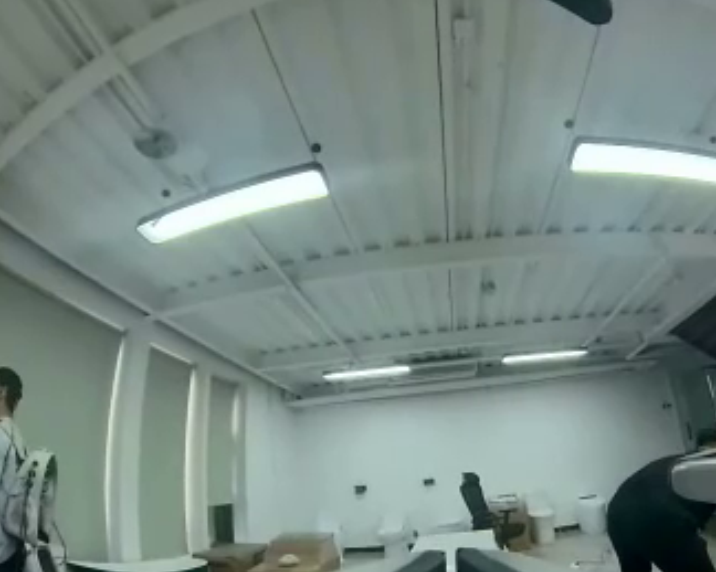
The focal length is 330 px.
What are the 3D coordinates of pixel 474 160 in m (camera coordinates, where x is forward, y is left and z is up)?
(1.913, -0.647, 0.771)

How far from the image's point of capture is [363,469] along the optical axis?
4.32 meters

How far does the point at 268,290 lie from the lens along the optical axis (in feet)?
9.27

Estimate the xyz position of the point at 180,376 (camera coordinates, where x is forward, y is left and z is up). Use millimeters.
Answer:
(3501, 1977, -889)

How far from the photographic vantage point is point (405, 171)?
2039mm

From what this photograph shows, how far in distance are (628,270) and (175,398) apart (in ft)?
15.81

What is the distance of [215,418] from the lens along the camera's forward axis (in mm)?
3824

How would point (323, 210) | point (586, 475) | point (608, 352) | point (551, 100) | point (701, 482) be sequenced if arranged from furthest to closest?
point (608, 352) → point (586, 475) → point (323, 210) → point (551, 100) → point (701, 482)

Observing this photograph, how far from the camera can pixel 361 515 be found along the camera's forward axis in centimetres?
403.0

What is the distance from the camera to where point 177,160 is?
62.30 inches

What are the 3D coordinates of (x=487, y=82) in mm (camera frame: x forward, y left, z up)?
(1502, -564, 1023)

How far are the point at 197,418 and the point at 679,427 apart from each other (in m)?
6.71

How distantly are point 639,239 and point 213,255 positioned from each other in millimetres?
3439

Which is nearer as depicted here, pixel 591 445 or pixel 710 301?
pixel 710 301

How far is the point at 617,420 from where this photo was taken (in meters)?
3.59

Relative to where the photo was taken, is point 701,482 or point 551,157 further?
point 551,157

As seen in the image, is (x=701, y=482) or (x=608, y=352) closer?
(x=701, y=482)

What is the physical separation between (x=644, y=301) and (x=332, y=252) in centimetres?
359.4

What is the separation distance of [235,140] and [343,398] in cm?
378.9

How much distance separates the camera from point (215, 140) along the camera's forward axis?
6.088 feet

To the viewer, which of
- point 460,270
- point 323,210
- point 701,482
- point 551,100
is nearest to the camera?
point 701,482

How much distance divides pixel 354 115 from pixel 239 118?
58.2 centimetres

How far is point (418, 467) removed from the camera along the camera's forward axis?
4128 mm
